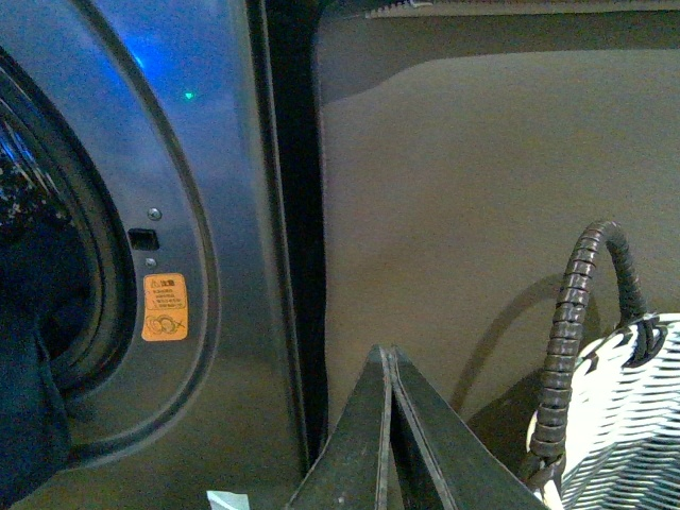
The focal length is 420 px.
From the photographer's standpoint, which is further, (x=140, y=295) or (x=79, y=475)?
(x=79, y=475)

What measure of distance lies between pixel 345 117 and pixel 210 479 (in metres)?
0.363

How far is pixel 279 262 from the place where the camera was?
293 mm

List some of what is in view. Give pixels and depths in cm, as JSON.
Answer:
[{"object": "woven black-and-white basket", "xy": [622, 404], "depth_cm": 29.0}, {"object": "machine", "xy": [203, 159], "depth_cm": 24.9}]

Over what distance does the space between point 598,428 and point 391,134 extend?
24.8 centimetres

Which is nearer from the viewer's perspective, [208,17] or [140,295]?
[208,17]

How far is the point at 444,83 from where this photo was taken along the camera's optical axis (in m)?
0.233

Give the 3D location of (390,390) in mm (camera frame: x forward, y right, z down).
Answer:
(82, 10, 25)

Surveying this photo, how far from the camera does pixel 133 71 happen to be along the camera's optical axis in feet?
0.735

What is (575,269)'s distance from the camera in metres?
0.177

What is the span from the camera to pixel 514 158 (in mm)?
250

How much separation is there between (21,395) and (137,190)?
24.2cm

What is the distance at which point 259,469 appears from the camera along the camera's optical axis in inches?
15.60

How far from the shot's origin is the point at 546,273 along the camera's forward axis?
0.942ft

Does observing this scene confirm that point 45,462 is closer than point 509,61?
No

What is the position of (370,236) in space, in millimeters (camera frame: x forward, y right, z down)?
(287, 20, -16)

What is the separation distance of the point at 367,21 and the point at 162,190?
0.512 feet

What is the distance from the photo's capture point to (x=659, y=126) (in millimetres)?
235
